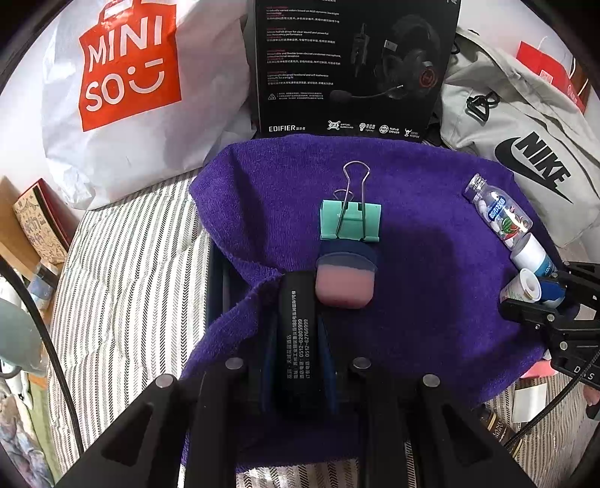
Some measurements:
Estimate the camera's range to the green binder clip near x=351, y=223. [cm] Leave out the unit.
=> 15.0
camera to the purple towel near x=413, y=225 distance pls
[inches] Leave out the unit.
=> 6.5
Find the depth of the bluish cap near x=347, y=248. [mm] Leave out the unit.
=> 129
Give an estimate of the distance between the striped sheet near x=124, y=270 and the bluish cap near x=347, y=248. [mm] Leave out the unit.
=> 169
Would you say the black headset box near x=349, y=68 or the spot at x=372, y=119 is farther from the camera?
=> spot at x=372, y=119
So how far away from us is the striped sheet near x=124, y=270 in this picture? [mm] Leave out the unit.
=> 147
